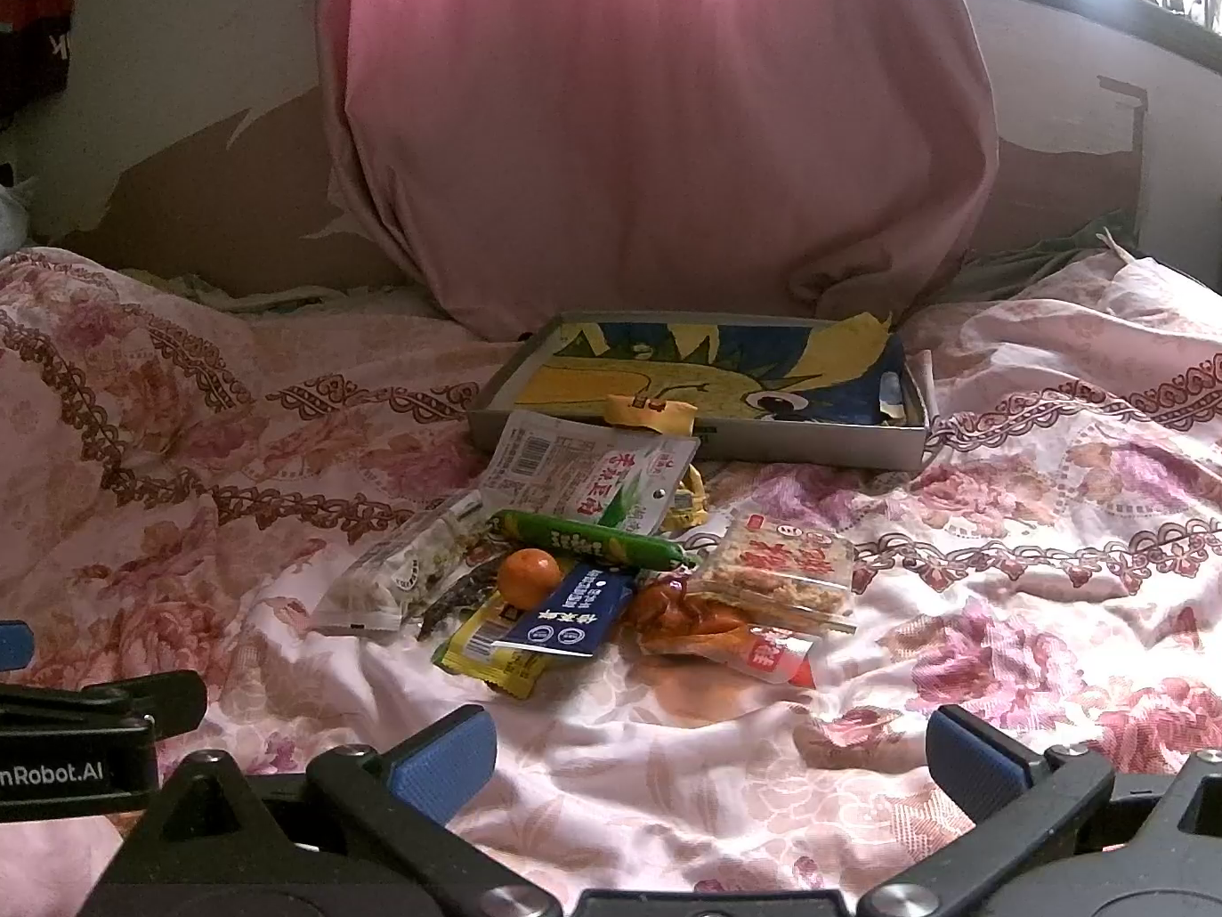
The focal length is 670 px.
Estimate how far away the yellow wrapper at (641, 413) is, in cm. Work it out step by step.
Real size ≈ 6.6 cm
Endpoints: (603, 408), (694, 421)
Size in the image = √((694 - 603)² + (421 - 408)²) = 92 px
Distance = focal length × real size / size in the image = 670 × 6.6 / 92 = 48.1 cm
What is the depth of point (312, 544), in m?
0.386
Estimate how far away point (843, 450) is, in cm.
48.5
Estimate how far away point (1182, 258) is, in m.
0.843
